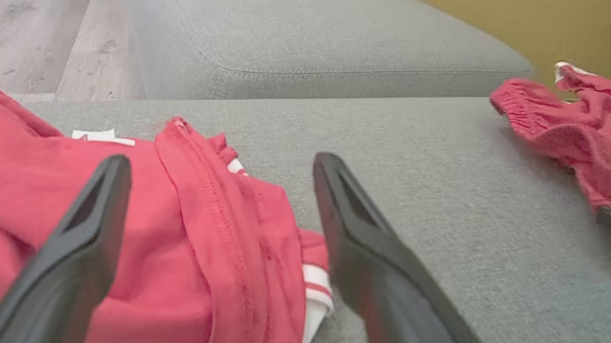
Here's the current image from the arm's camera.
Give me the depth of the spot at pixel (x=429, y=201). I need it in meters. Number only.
0.291
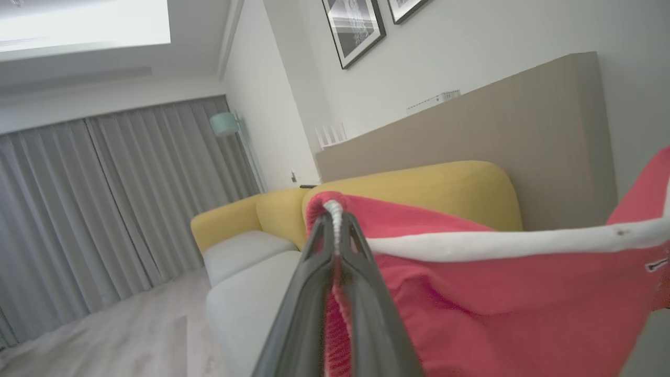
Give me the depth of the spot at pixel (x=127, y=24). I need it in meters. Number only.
1.995
